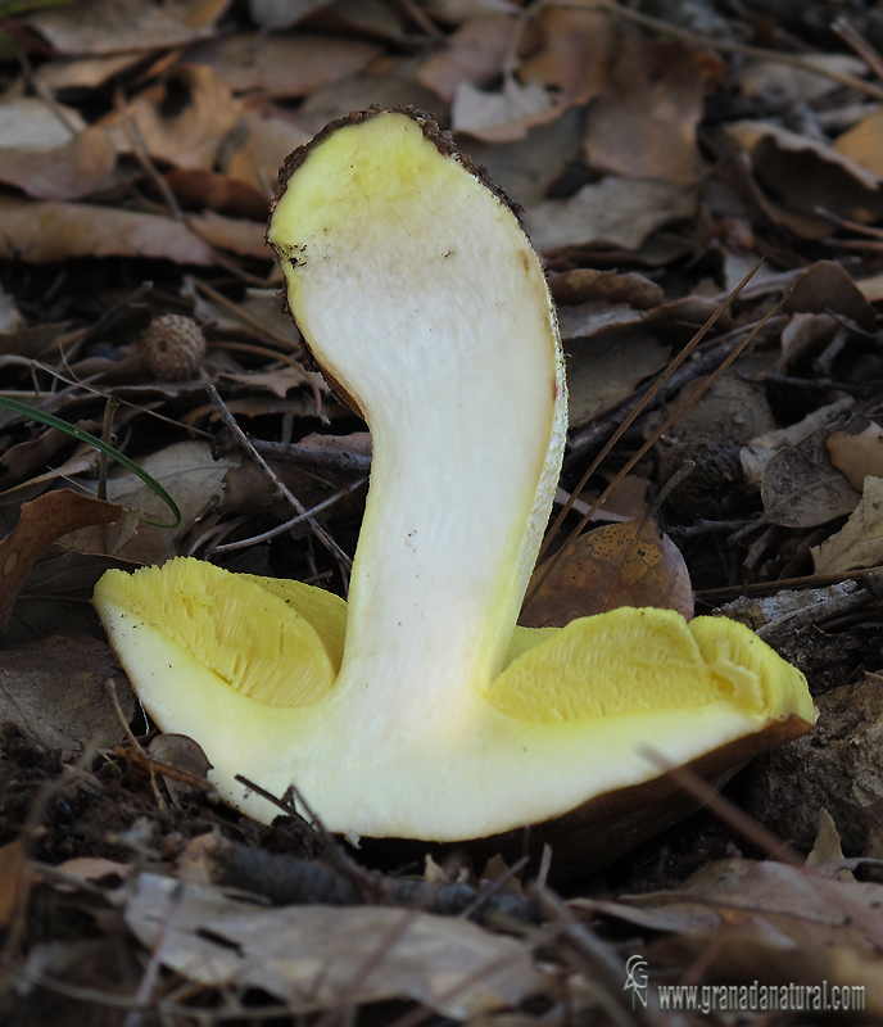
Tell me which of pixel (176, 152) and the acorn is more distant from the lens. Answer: Pixel (176, 152), I'd say.
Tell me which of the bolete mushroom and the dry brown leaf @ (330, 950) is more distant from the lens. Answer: The bolete mushroom, I'd say.
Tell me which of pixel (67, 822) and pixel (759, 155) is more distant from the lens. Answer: Pixel (759, 155), I'd say.
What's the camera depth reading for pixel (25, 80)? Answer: It's 344 mm away.
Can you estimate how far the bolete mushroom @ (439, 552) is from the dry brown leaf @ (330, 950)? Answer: Around 62 mm.
